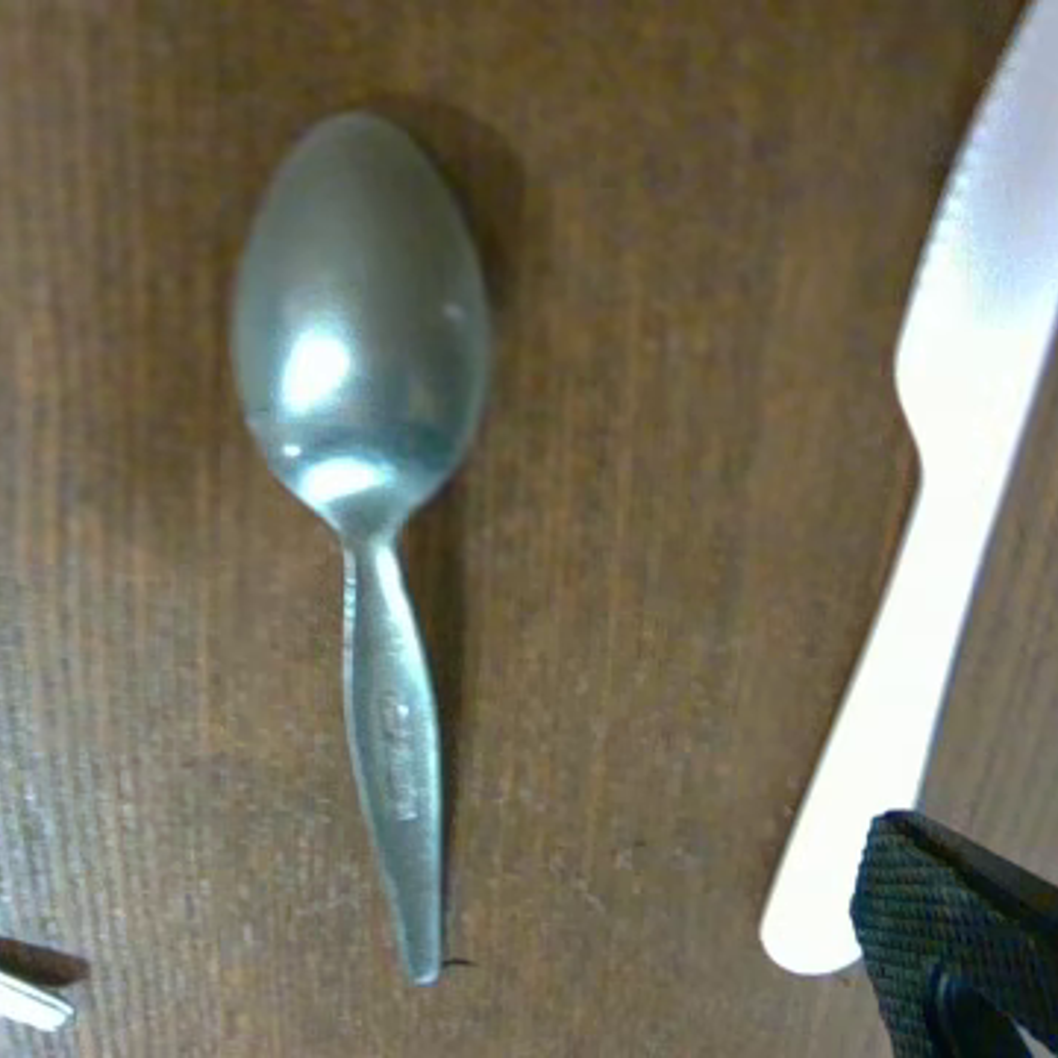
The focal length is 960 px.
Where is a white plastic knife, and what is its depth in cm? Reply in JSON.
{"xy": [1012, 221], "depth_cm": 12.9}
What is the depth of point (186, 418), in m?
0.116
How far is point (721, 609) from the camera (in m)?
0.144
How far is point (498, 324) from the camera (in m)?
0.120
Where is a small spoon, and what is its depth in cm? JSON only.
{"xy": [360, 312], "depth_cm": 10.4}
